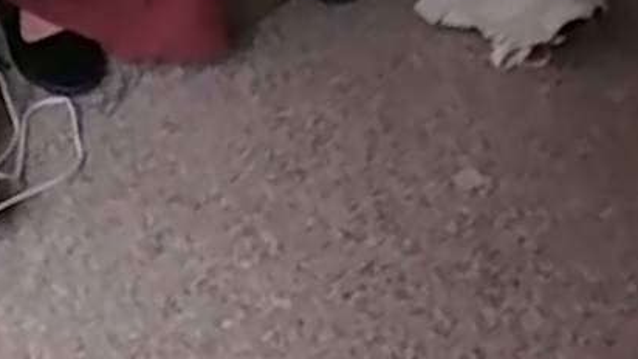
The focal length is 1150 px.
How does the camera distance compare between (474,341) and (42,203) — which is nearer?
(474,341)

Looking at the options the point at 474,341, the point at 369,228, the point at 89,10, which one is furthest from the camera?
the point at 89,10

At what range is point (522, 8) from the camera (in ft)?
4.52

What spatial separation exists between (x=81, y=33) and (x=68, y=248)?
33.2 cm

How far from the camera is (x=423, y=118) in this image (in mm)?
1368

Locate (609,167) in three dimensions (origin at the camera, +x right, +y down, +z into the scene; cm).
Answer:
(33.6, -1.4, 134.7)

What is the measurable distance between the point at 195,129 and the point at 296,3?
29.0 cm

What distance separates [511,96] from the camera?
1409 mm

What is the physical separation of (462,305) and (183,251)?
11.52 inches

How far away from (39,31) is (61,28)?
0.099 ft

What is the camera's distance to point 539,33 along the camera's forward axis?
55.09 inches

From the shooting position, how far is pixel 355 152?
1324 mm

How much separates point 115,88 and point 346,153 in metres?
0.31

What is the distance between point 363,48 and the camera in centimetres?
147.5

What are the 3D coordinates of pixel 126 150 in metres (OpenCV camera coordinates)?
(-0.222, -0.033, 1.318)

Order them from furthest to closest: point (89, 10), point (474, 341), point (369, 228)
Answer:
point (89, 10), point (369, 228), point (474, 341)

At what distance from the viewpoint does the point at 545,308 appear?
1.15 m

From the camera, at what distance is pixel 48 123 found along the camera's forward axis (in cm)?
137.7

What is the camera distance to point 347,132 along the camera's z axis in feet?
4.44

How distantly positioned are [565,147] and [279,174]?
1.124ft

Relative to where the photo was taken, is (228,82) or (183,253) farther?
(228,82)

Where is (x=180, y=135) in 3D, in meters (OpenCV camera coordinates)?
(-0.162, -0.052, 1.339)
